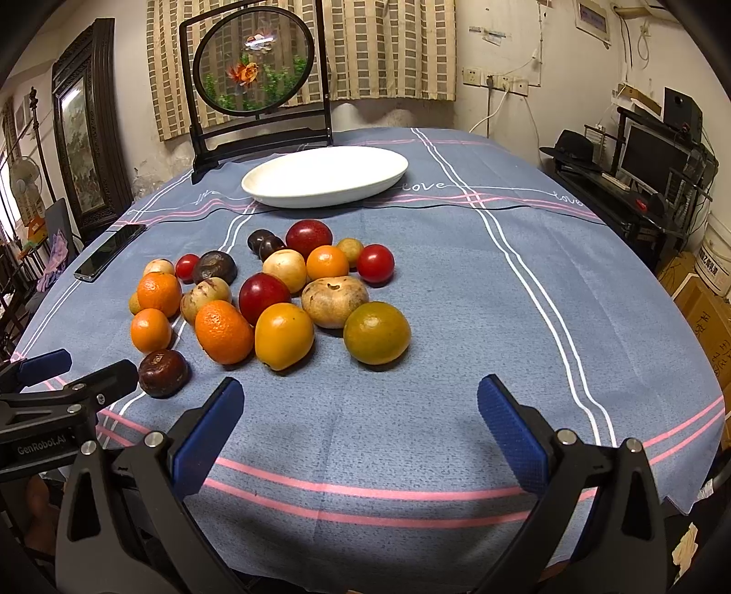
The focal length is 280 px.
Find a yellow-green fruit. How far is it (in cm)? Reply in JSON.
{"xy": [377, 332], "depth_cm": 15.6}
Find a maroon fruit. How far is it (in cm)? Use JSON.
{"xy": [262, 289], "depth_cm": 18.5}
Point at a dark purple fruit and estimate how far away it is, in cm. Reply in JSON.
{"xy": [163, 370], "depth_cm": 14.9}
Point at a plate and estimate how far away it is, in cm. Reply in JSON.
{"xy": [328, 176], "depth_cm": 43.5}
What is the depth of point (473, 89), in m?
0.94
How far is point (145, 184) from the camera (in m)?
1.20
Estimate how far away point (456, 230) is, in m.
0.29
